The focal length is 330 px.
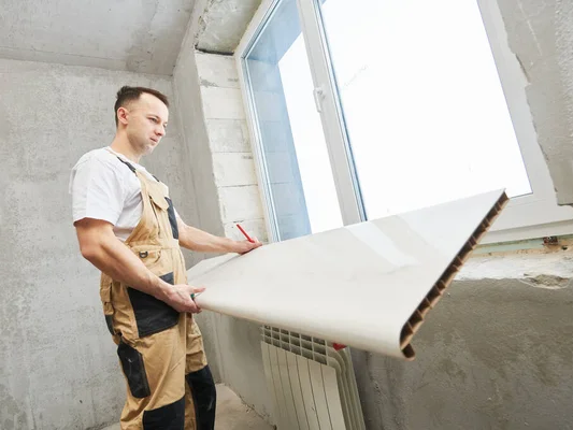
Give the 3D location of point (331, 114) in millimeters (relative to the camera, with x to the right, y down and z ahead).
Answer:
(204, -454, 1474)

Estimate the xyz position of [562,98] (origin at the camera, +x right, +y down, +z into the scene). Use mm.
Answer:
(528, -223, 620)

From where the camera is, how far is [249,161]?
2.29 m

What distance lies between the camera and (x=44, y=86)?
7.87 feet

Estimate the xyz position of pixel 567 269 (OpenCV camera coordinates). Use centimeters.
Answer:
(56, 11, 65)

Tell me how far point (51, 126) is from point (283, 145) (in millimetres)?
1716

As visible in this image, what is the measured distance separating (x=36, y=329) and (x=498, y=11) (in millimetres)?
2805

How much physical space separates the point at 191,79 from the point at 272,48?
645 millimetres

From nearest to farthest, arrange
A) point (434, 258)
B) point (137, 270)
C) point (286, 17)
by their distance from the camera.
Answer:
point (434, 258) → point (137, 270) → point (286, 17)

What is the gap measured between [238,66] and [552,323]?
2.33 metres

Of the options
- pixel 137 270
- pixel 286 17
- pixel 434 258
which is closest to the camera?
pixel 434 258

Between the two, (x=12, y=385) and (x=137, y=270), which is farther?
(x=12, y=385)

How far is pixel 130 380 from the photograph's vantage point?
110 cm

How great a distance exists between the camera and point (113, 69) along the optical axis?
8.59ft

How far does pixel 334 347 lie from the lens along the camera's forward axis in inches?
42.4

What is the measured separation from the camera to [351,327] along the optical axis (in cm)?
43

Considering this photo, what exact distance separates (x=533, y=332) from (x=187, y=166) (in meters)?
2.49

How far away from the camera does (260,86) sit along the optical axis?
7.41 feet

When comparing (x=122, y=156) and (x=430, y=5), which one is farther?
(x=122, y=156)

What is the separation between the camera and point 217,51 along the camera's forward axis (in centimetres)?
235

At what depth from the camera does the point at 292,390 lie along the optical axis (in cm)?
127

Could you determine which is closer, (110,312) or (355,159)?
(110,312)

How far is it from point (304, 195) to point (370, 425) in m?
1.16
